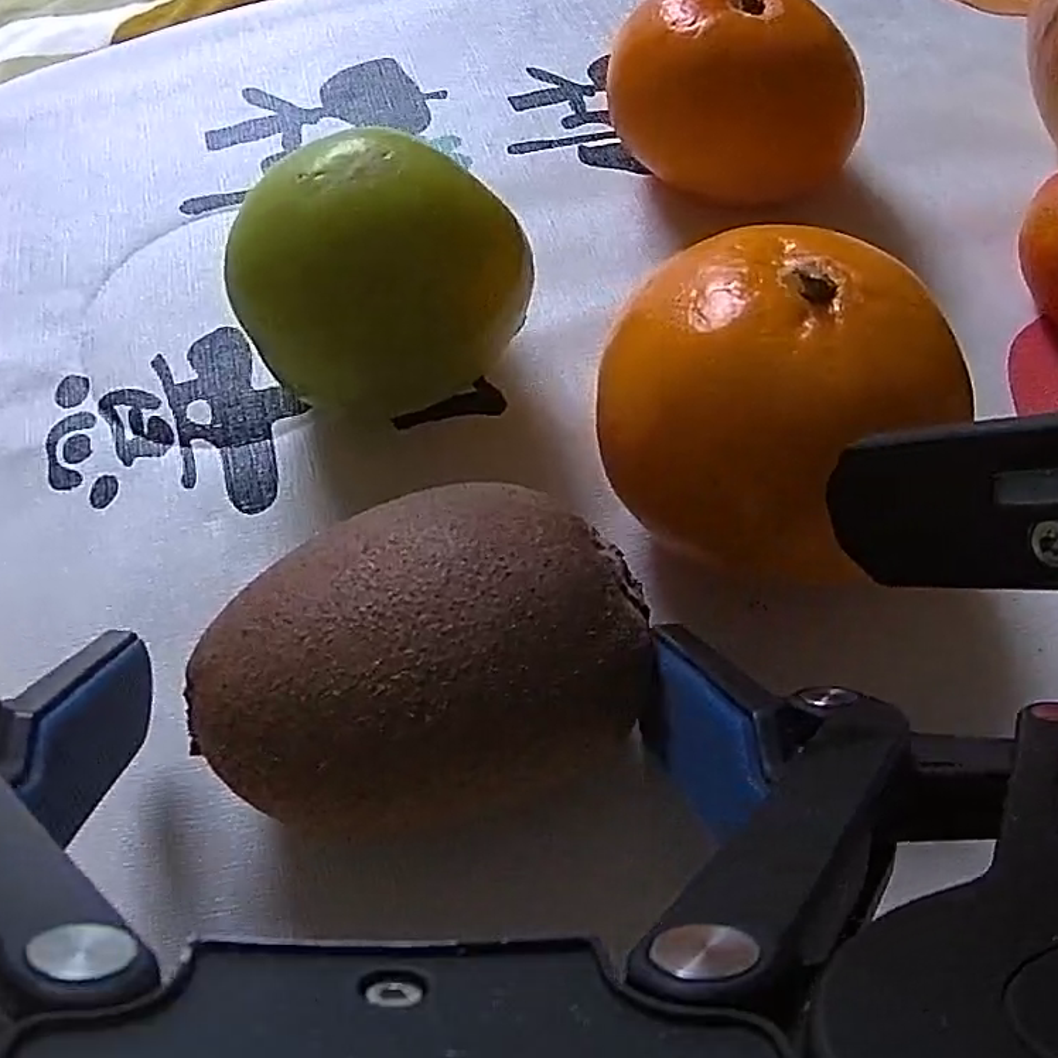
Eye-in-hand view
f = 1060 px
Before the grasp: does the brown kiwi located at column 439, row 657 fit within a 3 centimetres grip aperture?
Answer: No.
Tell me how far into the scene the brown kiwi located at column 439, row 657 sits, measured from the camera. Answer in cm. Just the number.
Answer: 12.5
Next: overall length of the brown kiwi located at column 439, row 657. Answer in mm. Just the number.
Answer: 62
